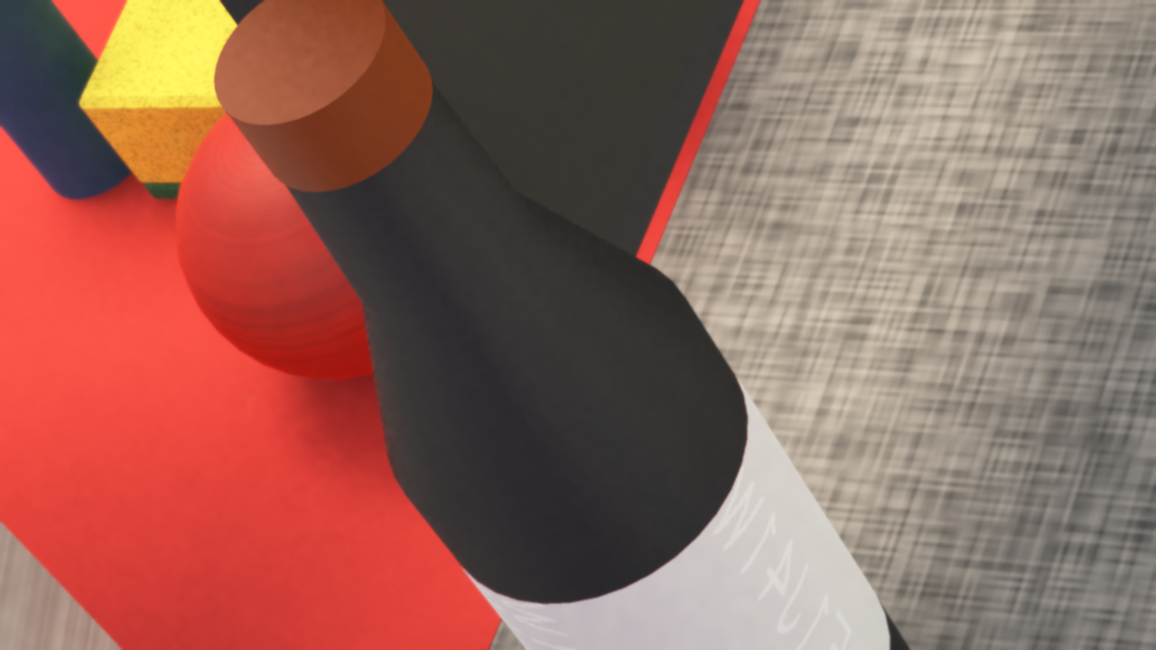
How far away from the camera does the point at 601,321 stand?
585mm

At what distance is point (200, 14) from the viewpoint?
34.21 inches

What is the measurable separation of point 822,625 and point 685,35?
0.440 feet

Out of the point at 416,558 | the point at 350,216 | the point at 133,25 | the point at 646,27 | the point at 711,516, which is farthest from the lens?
the point at 133,25

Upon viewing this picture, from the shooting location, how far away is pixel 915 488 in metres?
0.74

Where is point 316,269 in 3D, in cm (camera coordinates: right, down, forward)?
(-5.8, -1.2, 78.0)

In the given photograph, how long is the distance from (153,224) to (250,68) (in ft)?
1.15

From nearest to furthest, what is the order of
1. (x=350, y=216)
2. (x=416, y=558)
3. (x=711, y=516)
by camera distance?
(x=350, y=216), (x=711, y=516), (x=416, y=558)

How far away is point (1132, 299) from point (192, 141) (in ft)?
0.81

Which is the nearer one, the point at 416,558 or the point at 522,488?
the point at 522,488

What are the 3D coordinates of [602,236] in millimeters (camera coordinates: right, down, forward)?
(5, -17, 687)

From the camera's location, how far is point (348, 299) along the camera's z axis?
0.78 metres

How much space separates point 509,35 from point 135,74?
23.2 cm

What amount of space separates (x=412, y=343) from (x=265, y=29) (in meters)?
0.06

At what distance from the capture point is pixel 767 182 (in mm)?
813

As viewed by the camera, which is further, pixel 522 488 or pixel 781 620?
pixel 781 620

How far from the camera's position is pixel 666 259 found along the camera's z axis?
0.81 metres

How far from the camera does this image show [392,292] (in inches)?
22.35

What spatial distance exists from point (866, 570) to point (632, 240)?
9.2cm

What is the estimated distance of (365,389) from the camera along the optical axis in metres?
0.83

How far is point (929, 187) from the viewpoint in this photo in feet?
2.60

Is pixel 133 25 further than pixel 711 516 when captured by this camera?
Yes

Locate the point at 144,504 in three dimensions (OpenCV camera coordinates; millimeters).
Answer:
(-103, 43, 833)
